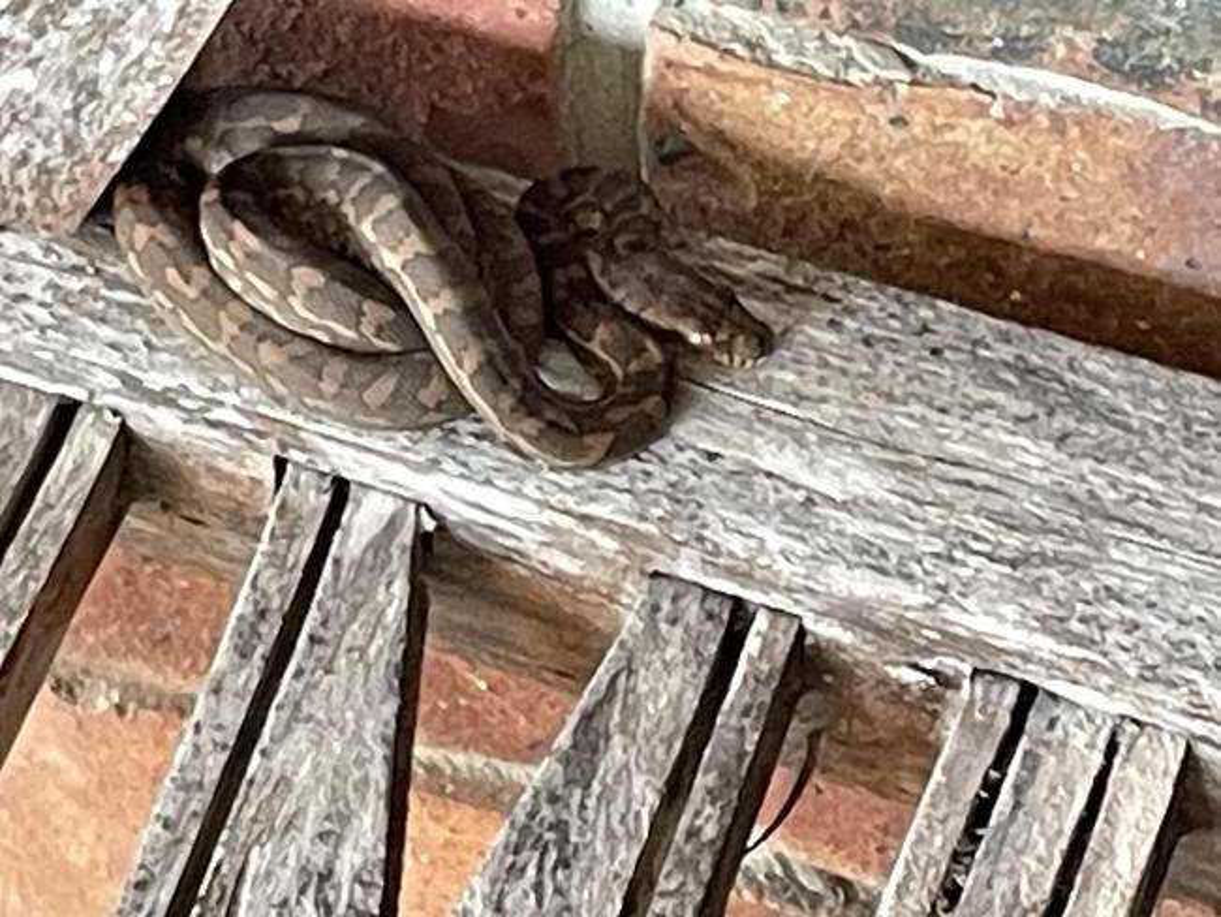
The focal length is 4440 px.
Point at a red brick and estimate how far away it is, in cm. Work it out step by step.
Location: (149, 622)
Endpoints: (68, 636), (228, 609)
Apparent span = √((228 − 68)² + (636 − 609)²) = 162 px
Real span ≈ 7.0 cm
Depth = focal length × real span / apparent span = 4440 × 7.0 / 162 = 191.9 cm
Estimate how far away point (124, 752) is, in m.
1.97
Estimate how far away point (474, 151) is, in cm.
170.7
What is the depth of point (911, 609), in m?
1.55
